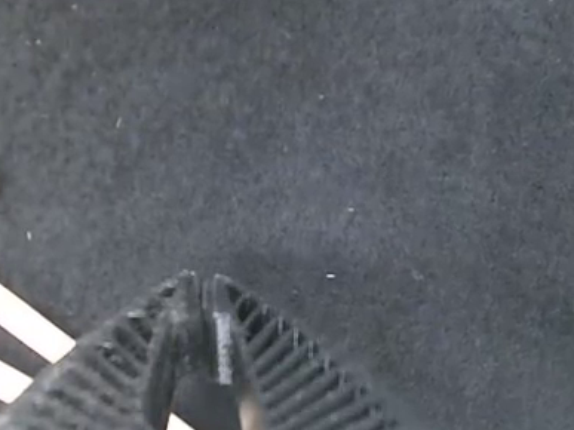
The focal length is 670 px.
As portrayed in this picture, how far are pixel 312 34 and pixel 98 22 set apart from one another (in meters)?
0.05

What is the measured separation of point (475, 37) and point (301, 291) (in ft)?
0.25

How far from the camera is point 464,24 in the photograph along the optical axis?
16.8 cm

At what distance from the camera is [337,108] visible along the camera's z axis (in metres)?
0.16

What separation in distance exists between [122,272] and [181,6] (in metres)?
0.06

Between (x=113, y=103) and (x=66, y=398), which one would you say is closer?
(x=66, y=398)

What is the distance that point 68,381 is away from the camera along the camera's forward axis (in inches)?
3.84

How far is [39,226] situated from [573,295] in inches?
5.09

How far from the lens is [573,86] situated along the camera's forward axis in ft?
0.57

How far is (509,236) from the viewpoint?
0.547 ft

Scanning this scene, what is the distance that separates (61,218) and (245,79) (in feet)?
0.17

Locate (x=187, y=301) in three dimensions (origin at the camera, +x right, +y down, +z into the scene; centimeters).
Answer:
(-1.8, 1.6, 12.4)

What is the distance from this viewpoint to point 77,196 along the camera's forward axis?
0.15m

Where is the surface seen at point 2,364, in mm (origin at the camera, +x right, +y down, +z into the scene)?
(-60, 31, 141)

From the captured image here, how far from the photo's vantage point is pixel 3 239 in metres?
0.14

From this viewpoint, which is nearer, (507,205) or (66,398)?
(66,398)

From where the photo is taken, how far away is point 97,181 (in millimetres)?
149

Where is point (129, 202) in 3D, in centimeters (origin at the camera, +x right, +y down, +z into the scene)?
(-3.5, -0.3, 15.0)

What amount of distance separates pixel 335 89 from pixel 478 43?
0.129 feet

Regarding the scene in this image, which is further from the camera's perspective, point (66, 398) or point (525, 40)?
point (525, 40)

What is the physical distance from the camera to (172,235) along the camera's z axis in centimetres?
15.1
